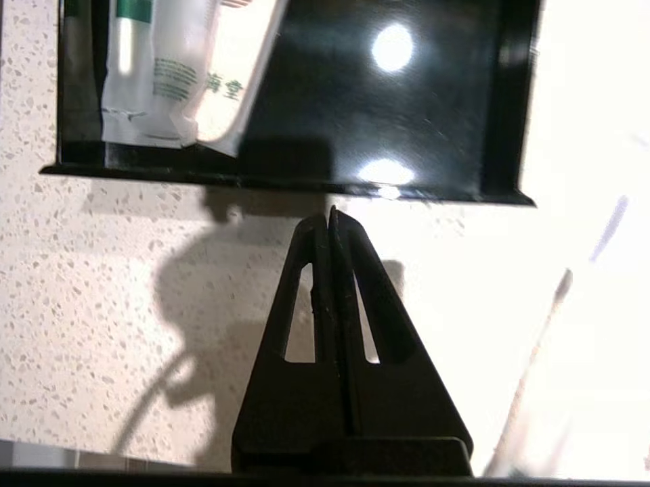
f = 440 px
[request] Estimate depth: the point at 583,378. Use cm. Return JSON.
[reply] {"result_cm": 23.7}
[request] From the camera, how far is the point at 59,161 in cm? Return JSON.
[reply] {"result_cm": 19.0}
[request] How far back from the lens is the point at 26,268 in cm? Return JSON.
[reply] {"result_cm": 24.0}
